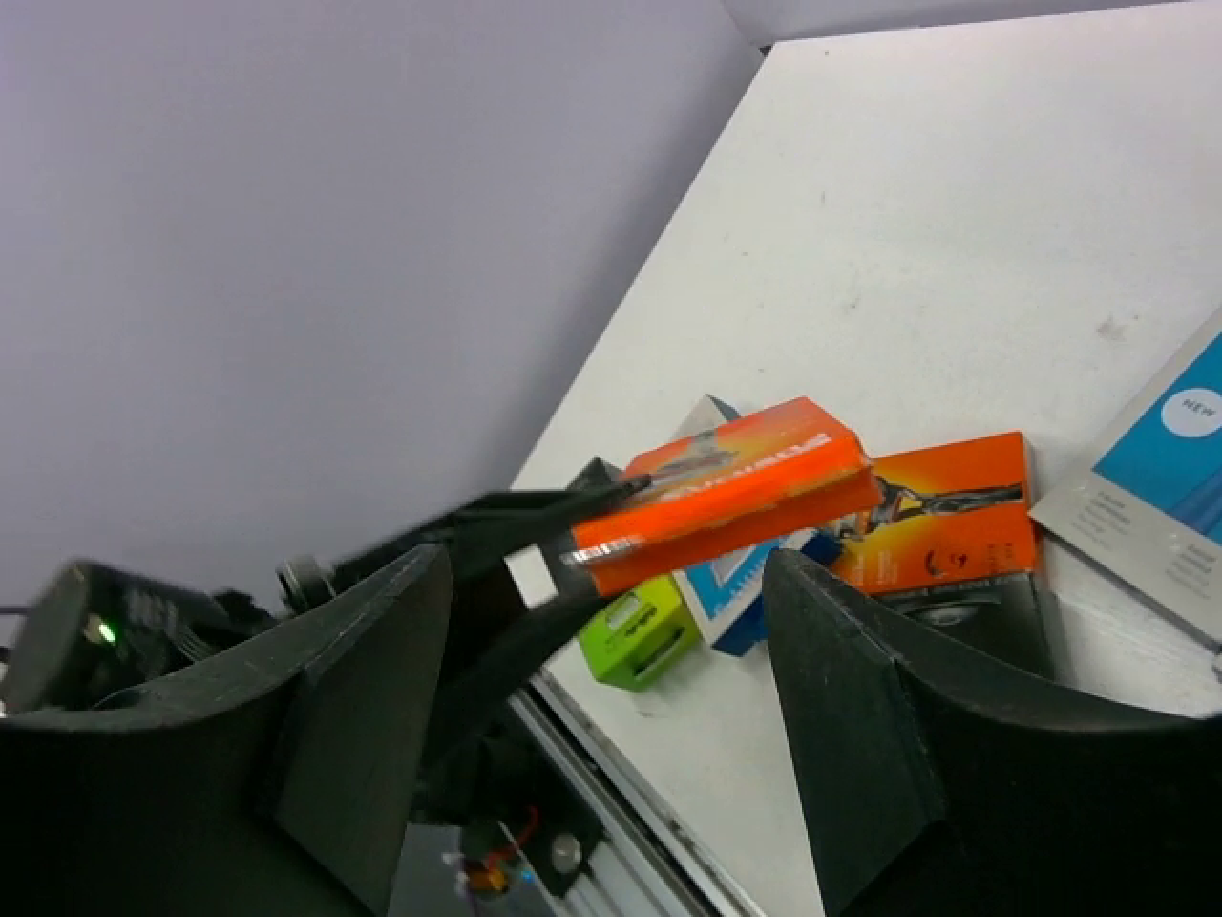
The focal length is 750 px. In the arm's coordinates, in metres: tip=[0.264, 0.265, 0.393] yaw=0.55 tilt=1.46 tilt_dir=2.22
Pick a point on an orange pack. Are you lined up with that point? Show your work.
Orange pack: at (783, 469)
Where the gripper would land if lowered vertically: (1084, 778)
Error right in the image ≈ -0.001 m
Error up in the image ≈ 0.059 m
Image right, in the arm's axes = (cos(yaw), sin(yaw)) = (cos(0.55), sin(0.55)) = (0.853, 0.523)
Image up, in the arm's axes = (-sin(yaw), cos(yaw)) = (-0.523, 0.853)
Move = error right × image right + error up × image up = -0.001 × (0.853, 0.523) + 0.059 × (-0.523, 0.853) = (-0.032, 0.050) m
Target = tip + move = (0.264, 0.265) + (-0.032, 0.050) = (0.232, 0.315) m
Length of the move = √((-0.032)² + 0.050²) = 0.059 m
Lined up (within 0.02 m)? 0.059 ≥ 0.02, so no
